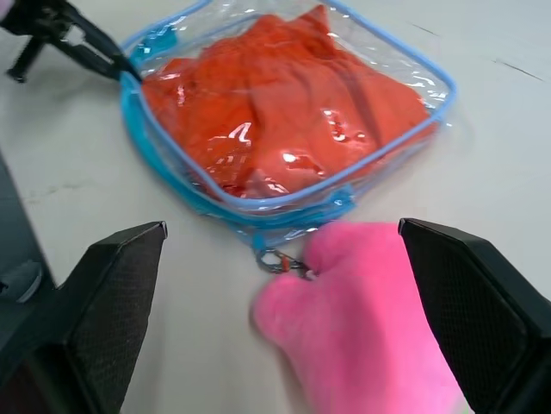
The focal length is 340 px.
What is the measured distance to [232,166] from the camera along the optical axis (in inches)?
8.37

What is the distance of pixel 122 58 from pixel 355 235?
0.769 ft

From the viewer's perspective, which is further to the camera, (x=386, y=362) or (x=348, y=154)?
(x=348, y=154)

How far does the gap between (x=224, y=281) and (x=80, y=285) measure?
5.08 inches

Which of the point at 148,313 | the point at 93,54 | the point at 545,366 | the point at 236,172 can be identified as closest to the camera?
the point at 545,366

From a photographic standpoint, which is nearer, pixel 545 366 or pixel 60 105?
pixel 545 366

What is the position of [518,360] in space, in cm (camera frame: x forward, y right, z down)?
(5.7, 4.2, 2.6)

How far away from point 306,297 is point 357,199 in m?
0.076

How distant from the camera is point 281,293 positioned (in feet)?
0.561

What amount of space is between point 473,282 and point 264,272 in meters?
0.132

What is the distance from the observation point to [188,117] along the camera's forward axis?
0.786ft

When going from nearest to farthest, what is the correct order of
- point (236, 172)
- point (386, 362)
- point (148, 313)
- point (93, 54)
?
point (148, 313) < point (386, 362) < point (236, 172) < point (93, 54)

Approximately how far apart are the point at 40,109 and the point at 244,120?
200 millimetres

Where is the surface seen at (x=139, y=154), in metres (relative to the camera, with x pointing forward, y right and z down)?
(0.256, -0.099, -0.039)

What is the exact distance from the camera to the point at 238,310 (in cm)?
17.8

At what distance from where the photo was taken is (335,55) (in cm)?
26.6

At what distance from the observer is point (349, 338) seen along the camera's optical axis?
0.456ft

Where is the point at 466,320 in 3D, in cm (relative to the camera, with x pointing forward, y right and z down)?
(7.0, 4.1, 2.4)

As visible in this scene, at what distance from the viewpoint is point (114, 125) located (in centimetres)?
28.0

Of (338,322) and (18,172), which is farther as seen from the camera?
(18,172)

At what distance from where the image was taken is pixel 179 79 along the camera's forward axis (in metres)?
0.271

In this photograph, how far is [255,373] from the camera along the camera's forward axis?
0.517ft
